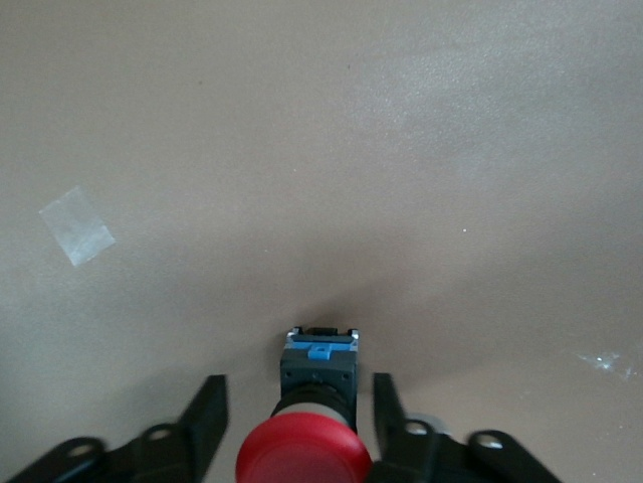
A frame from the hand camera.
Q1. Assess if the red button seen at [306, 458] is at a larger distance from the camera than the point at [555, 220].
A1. Nope

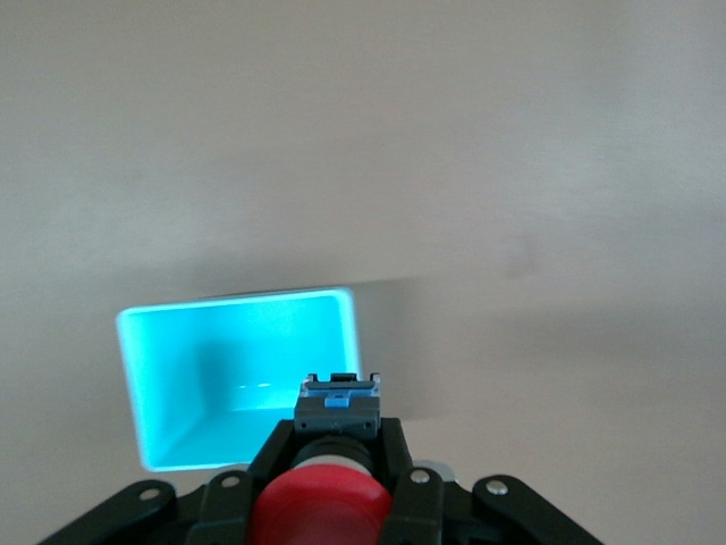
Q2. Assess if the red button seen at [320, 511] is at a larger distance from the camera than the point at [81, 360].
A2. Nope

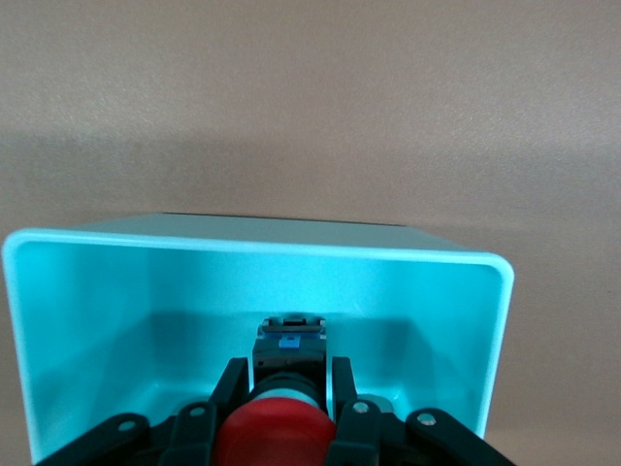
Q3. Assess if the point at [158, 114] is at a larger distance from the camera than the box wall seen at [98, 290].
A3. Yep

